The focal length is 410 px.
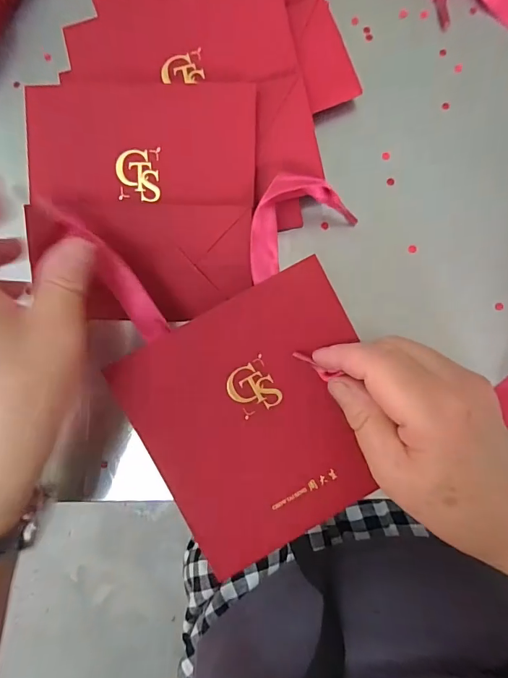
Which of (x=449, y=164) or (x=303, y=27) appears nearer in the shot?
(x=303, y=27)

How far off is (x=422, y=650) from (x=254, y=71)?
1.268ft

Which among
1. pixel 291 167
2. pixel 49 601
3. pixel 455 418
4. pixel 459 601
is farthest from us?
pixel 49 601

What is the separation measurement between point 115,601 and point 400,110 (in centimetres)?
124.1

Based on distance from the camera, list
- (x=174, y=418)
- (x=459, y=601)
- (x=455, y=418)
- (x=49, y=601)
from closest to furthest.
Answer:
(x=455, y=418), (x=174, y=418), (x=459, y=601), (x=49, y=601)

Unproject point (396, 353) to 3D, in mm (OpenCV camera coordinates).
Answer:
(68, 7, 199)

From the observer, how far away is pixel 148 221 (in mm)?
250

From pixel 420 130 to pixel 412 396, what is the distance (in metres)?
0.233

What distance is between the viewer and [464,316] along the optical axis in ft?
1.164

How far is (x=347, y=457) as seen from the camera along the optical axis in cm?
24.5

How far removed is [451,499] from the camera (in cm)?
18.6

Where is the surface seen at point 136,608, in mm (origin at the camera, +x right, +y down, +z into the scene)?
(-316, 725, 1106)

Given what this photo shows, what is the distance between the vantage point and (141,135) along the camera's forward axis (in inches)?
9.83

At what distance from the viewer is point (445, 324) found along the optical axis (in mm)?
362

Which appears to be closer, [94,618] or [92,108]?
[92,108]

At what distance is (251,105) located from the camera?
243 mm

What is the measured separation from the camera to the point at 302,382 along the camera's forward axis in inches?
9.65

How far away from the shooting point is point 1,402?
0.563ft

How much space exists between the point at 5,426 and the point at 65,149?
0.569 feet

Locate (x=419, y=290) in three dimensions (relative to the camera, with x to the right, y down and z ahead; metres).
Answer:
(0.145, -0.042, 0.365)

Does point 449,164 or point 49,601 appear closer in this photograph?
point 449,164

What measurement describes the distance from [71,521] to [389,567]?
943mm

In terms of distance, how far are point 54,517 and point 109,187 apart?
1.001 metres
